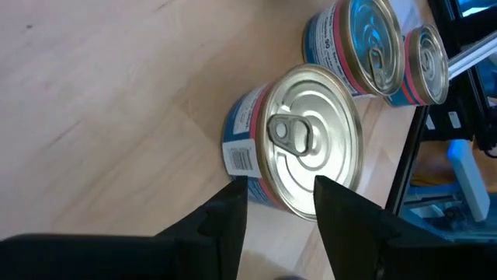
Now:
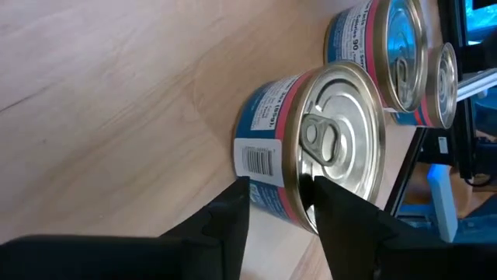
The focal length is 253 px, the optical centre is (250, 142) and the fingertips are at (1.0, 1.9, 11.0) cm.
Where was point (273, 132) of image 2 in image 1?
[248, 133]
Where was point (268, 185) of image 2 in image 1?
[251, 178]
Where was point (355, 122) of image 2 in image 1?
[327, 114]
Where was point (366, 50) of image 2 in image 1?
[337, 47]
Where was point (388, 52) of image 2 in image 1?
[355, 46]
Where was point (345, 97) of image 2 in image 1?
[313, 95]
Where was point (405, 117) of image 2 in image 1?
[397, 99]
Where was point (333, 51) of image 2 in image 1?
[310, 52]
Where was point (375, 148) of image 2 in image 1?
[353, 135]
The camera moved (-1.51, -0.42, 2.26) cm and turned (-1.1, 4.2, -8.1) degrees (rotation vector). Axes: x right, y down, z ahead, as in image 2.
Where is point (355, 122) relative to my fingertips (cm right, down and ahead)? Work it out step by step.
In image 1: (327, 114)
Lens distortion: small
Corrected for the turn = (327, 114) rotated by (1.1, -4.2, 8.1) degrees = (311, 119)
Parallax in x = 311 - 355 = -44 px
Pixels from centre = 311 - 250 = 61 px
Depth = (focal length * move right - pixels from centre * move ahead) / parallax = (253 * (-1.51) - 61 * 2.26) / (-44) = (-382.03 - 137.86) / (-44) = -519.89 / (-44) = 11.8 cm
Right of the camera = (x - centre x) * depth / focal length = (355 - 250) * 11.8 / 253 = 4.9 cm
Down from the camera = (y - centre y) * depth / focal length = (122 - 142) * 11.8 / 253 = -0.9 cm
From the fingertips = (right, down, depth) - fingertips = (4.9, -0.9, 11.8) - (1.0, 1.9, 11.0) = (3.9, -2.8, 0.8) cm
Between the fingers? no
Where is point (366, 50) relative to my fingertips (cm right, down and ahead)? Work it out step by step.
In image 1: (337, 47)
Lens distortion: small
Corrected for the turn = (337, 47) rotated by (1.1, -4.2, 8.1) degrees = (330, 56)
Parallax in x = 330 - 366 = -36 px
Pixels from centre = 330 - 250 = 80 px
Depth = (focal length * move right - pixels from centre * move ahead) / parallax = (253 * (-1.51) - 80 * 2.26) / (-36) = (-382.03 - 180.8) / (-36) = -562.83 / (-36) = 15.6 cm
Right of the camera = (x - centre x) * depth / focal length = (366 - 250) * 15.6 / 253 = 7.2 cm
Down from the camera = (y - centre y) * depth / focal length = (50 - 142) * 15.6 / 253 = -5.7 cm
From the fingertips = (right, down, depth) - fingertips = (7.2, -5.7, 15.6) - (1.0, 1.9, 11.0) = (6.2, -7.6, 4.6) cm
Between the fingers? no
